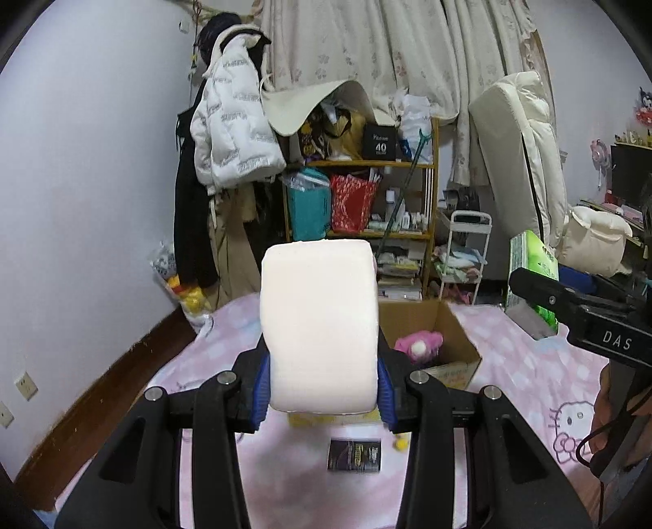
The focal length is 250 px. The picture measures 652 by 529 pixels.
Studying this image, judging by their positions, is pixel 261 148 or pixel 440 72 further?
pixel 440 72

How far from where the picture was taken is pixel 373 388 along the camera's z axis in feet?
0.292

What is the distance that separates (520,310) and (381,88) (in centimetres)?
138.9

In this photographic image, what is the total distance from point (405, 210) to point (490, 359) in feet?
3.309

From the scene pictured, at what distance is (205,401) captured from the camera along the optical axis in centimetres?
6.2

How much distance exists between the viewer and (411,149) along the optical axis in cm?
96.8

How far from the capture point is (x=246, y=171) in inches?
29.67

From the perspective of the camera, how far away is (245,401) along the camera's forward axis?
0.223ft

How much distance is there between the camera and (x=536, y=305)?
12.0 centimetres

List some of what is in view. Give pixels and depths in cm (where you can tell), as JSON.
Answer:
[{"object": "pale pink swirl-roll cushion", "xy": [320, 325], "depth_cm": 9.6}, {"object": "open cardboard box", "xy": [457, 329], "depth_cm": 31.7}, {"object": "small black packet", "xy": [355, 455], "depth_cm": 23.7}, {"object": "cluttered shelf", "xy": [367, 195], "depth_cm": 106.7}, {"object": "pink checked Hello Kitty sheet", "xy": [530, 390]}, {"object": "rolled mattress", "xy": [526, 154]}]

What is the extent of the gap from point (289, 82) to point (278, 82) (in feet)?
0.177

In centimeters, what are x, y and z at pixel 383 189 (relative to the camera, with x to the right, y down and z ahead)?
(32.1, -39.7, 125.7)

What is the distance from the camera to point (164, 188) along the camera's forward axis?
1.018m

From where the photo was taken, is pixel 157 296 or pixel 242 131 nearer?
pixel 242 131

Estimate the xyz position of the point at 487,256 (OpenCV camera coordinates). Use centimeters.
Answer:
(100.4, -5.3, 130.0)

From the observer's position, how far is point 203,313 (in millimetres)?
1121

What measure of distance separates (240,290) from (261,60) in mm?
1175
